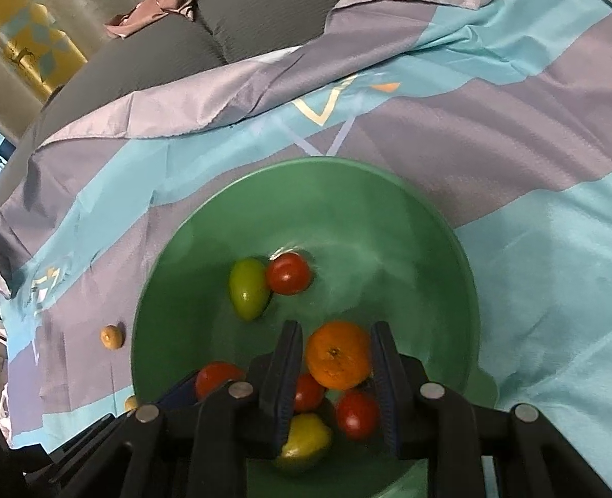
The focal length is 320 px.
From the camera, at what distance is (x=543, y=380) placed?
0.466 ft

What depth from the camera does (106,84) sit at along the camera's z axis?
414 mm

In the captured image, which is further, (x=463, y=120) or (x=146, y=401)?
(x=463, y=120)

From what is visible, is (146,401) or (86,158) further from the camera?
(86,158)

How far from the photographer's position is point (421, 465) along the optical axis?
9.3 cm

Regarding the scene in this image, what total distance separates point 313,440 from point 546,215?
23.1cm

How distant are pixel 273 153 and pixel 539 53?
1.132ft

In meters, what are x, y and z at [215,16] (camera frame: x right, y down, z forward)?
(-0.158, -0.371, 0.390)

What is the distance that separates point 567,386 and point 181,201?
380 mm

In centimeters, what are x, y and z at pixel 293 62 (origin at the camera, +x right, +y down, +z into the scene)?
(-2.1, -23.5, 34.7)

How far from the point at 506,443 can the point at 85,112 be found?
643mm

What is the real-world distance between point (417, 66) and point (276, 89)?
0.574 ft

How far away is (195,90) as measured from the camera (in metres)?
0.40

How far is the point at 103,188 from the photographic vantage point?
477 millimetres

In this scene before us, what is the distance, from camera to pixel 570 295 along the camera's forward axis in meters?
0.16

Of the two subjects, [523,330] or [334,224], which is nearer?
[523,330]

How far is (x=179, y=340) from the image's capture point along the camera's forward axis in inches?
8.38

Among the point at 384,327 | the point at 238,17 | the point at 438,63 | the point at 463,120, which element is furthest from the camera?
the point at 238,17

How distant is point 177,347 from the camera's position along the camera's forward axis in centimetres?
20.9

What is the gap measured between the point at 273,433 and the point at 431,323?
0.14 metres

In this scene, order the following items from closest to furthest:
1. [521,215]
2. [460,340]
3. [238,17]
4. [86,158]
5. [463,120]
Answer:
1. [460,340]
2. [521,215]
3. [463,120]
4. [238,17]
5. [86,158]

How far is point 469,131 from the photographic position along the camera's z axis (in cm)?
25.0

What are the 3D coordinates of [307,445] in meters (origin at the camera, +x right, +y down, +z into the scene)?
(-0.002, 0.112, 0.155)
